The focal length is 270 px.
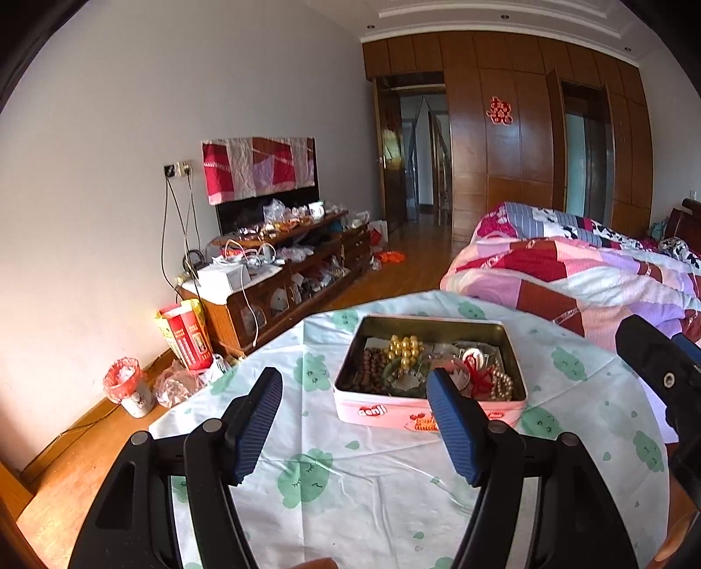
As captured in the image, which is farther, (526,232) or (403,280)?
(403,280)

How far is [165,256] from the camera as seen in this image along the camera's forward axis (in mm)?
1168

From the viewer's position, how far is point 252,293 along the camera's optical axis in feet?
3.883

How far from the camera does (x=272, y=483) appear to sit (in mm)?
201

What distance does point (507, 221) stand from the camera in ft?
3.921

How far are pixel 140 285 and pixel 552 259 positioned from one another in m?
1.781

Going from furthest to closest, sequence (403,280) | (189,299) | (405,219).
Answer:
(405,219) > (403,280) > (189,299)

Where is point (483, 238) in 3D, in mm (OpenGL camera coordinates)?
(620, 300, -1152)

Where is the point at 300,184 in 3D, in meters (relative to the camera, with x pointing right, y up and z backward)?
(-0.374, 0.833, -1.761)

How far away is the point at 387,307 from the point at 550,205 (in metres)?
2.983

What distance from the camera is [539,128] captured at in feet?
6.321

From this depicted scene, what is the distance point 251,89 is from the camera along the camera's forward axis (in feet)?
4.382

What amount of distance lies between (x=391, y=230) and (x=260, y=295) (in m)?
2.578

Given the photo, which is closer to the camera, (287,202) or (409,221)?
(287,202)

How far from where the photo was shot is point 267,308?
4.350 feet

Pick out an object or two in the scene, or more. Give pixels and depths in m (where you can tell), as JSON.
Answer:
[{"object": "cluttered wooden TV cabinet", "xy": [281, 280], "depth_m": 1.389}, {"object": "small bin", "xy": [127, 385]}, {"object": "pink tin box", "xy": [394, 412], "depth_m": 0.246}, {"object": "brown bead string", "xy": [368, 371]}, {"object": "red cord knot", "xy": [478, 377]}, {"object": "red carton", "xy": [186, 337], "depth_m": 1.138}]

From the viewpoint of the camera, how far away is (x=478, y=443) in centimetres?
6.5

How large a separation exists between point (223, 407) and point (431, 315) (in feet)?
1.119
